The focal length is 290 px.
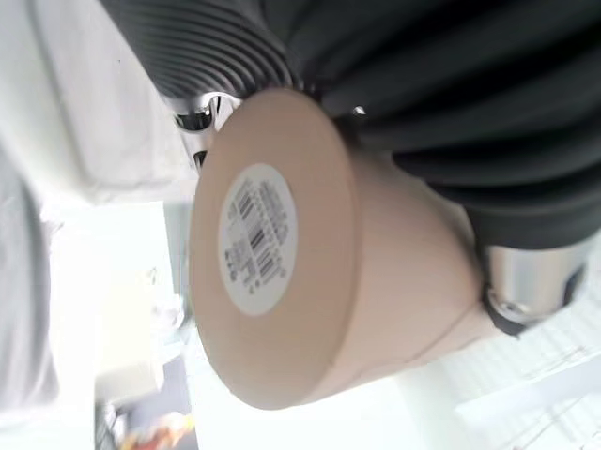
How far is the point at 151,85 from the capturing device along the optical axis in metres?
0.544

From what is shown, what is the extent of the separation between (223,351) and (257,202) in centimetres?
5.0

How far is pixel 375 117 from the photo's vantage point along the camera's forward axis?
6.0 centimetres

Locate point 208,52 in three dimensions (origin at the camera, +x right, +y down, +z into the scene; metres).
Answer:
(-0.025, -0.048, 0.075)

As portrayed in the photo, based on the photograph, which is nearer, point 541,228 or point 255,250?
point 541,228

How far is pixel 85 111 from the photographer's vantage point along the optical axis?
1.752 feet

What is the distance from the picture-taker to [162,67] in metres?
0.080

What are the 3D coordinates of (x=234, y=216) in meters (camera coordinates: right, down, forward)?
(-0.022, -0.008, 0.092)

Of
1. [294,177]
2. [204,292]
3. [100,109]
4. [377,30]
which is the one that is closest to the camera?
[377,30]

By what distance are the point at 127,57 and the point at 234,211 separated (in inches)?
22.68

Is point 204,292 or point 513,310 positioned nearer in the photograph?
point 513,310

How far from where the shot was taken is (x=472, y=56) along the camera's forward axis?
0.045 meters

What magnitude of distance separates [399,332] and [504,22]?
0.208 feet

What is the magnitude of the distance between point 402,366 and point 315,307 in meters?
0.036

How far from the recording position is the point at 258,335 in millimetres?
83

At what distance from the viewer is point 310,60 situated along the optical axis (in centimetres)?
5.7

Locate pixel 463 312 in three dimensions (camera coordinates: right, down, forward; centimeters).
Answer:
(4.5, 2.1, 8.4)

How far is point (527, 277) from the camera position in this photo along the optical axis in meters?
0.075

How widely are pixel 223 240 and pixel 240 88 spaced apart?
1.84 inches

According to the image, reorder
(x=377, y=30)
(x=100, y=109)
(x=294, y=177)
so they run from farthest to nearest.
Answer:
(x=100, y=109) → (x=294, y=177) → (x=377, y=30)

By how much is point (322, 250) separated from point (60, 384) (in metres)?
0.384

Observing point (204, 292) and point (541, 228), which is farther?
point (204, 292)

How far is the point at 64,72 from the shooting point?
1.564 feet
